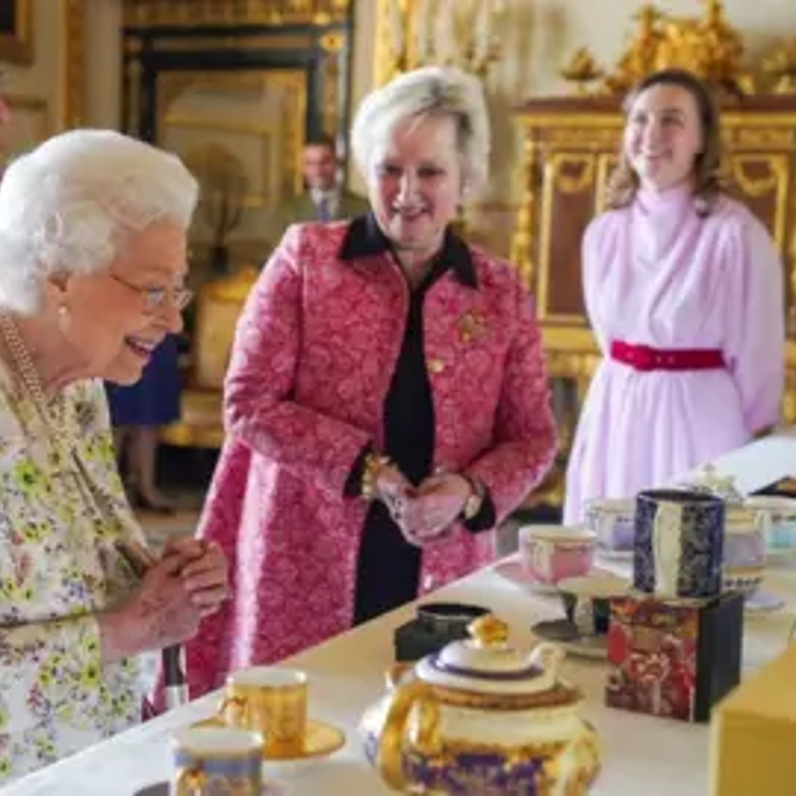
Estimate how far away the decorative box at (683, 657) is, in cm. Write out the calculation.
Endpoints: (607, 657), (742, 657)
Physical size: about 13.3 cm
Apparent size = 742 - 607 = 135 px
Focal length: about 1610 px
Depth = focal length * physical size / apparent size = 1610 * 13.3 / 135 = 158.6 cm
